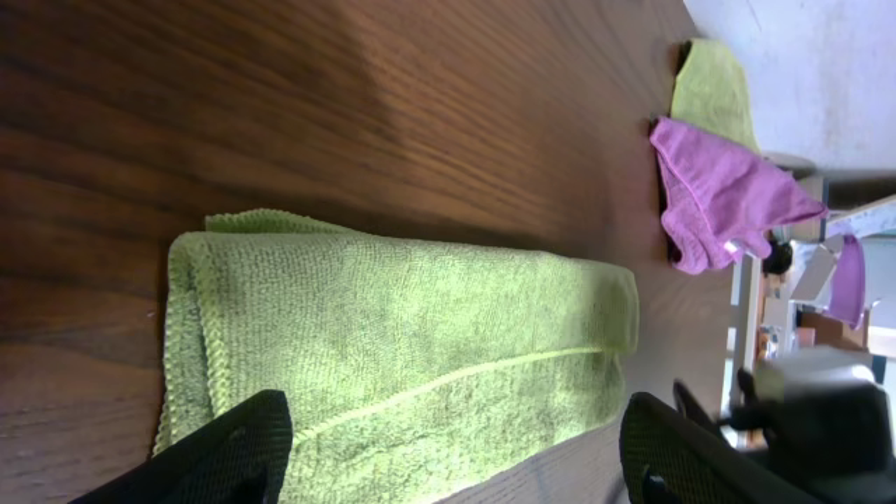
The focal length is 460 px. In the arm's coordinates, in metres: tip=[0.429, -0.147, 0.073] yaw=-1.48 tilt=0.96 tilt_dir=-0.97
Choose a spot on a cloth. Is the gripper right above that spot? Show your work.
Cloth: at (437, 347)
Where the gripper would land: (279, 357)
Error right in the image ≈ 0.074 m
Error up in the image ≈ -0.011 m (measured parallel to the ground, though from here the point appears above the landing spot)
Image right, in the arm's axes = (cos(yaw), sin(yaw)) = (cos(-1.48), sin(-1.48)) = (0.091, -0.996)
Image up, in the arm's axes = (-sin(yaw), cos(yaw)) = (0.996, 0.091)
Move = error right × image right + error up × image up = 0.074 × (0.091, -0.996) + (-0.011) × (0.996, 0.091) = (-0.004, -0.075) m
Goal = tip + move = (0.429, -0.147) + (-0.004, -0.075) = (0.425, -0.222) m
Distance to move = √((-0.004)² + (-0.075)²) = 0.075 m
Lined up (within 0.02 m)? 0.075 ≥ 0.02, so no
